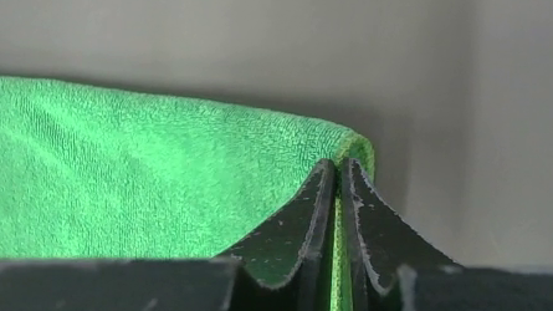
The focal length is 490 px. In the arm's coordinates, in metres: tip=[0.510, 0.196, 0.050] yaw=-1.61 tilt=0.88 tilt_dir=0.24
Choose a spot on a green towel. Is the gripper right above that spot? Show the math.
Green towel: at (70, 169)
Spot straight below the gripper: (362, 156)
Gap right in the picture ≈ -0.133 m
Gap up in the picture ≈ -0.013 m
Picture right, in the arm's axes = (cos(yaw), sin(yaw)) = (cos(-1.61), sin(-1.61)) = (-0.039, -0.999)
Picture up, in the arm's axes = (-sin(yaw), cos(yaw)) = (0.999, -0.039)
Move = gap right · picture right + gap up · picture up = -0.133 · (-0.039, -0.999) + (-0.013) · (0.999, -0.039) = (-0.008, 0.133) m
Goal = tip + move = (0.510, 0.196) + (-0.008, 0.133) = (0.502, 0.329) m
Length of the move = √((-0.008)² + 0.133²) = 0.133 m
Lined up (within 0.02 m)? 0.133 ≥ 0.02, so no
